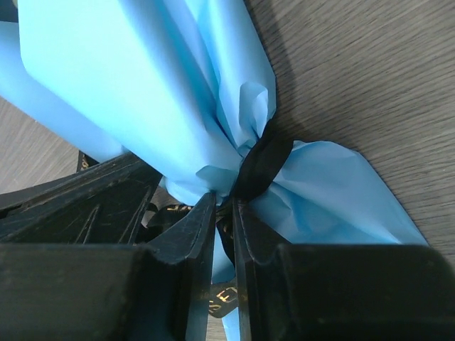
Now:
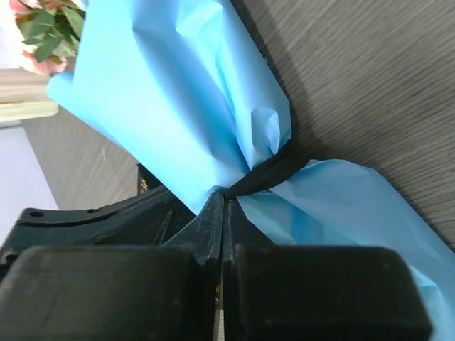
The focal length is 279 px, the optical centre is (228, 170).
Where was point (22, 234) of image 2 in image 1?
out of view
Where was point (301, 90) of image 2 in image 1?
[284, 69]
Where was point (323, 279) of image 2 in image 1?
on the gripper
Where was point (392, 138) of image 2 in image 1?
[373, 134]
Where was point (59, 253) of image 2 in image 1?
on the gripper
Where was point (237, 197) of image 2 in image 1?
moved
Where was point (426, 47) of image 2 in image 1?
[424, 43]
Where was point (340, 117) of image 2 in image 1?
[322, 105]
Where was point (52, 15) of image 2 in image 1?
out of view
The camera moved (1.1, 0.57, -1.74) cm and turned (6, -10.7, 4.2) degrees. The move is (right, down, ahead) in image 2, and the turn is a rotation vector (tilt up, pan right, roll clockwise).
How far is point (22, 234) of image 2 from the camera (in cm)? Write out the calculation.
Match in image 1: out of view, so can't triangulate
Depth ≈ 14.4 cm
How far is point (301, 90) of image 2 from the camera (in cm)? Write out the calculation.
Match in image 1: (284, 69)
Lens distortion: small
With the camera's turn undone = (284, 69) rotated by (-6, 10.7, -4.2) degrees = (331, 91)
Disparity in x = 331 − 301 = 30 px
Pixels from centre = 331 − 228 = 103 px
Depth = (focal length × move right − pixels from centre × move ahead) ÷ disparity = (279 × 1.1 − 103 × (-1.74)) ÷ 30 = (306.9 − (-179.22)) ÷ 30 = 486.12 ÷ 30 = 16.2 cm
